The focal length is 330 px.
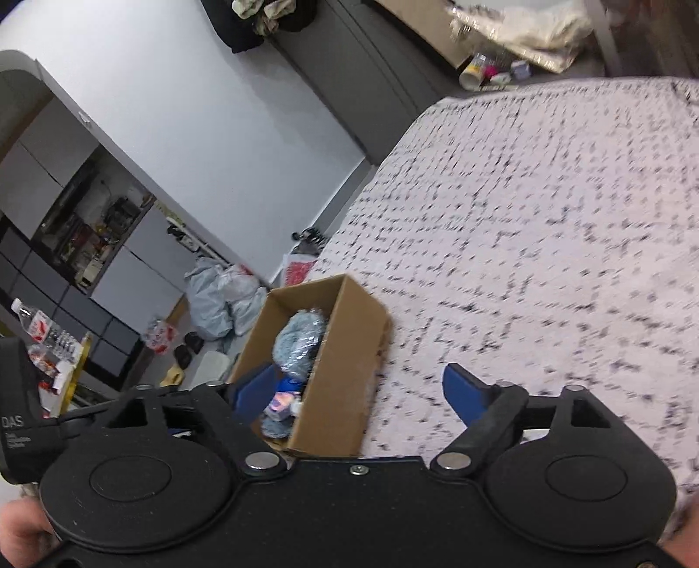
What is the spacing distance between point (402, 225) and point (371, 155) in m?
1.42

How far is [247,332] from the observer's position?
60.02 inches

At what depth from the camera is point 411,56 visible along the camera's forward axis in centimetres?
71.5

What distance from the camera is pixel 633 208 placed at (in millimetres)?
254

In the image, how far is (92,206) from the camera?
2044 millimetres

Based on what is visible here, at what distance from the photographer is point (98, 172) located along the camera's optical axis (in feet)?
6.56

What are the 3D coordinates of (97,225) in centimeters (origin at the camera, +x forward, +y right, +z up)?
(208.3, -223.5, 54.2)

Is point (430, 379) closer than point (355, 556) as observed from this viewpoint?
No

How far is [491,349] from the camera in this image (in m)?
0.30

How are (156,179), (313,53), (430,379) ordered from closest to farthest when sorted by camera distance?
1. (430,379)
2. (156,179)
3. (313,53)

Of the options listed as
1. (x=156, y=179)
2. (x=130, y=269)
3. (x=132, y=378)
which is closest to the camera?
(x=156, y=179)

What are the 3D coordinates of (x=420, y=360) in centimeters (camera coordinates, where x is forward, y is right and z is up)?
(35.2, 6.7, -7.9)

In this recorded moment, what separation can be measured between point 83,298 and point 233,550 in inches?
125.12

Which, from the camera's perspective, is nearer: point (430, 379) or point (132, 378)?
point (430, 379)

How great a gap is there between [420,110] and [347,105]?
0.42 m

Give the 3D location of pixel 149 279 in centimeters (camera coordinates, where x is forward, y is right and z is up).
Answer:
(214.8, -162.0, 6.9)

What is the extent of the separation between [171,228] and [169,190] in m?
0.40

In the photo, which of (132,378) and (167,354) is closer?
(167,354)

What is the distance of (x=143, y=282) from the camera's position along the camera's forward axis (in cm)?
212.2

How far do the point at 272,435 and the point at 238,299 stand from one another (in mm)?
1214

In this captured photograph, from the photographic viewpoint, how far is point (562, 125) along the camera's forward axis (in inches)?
15.75

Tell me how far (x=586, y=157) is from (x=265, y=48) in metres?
1.59

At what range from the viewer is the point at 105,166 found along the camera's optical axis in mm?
2022
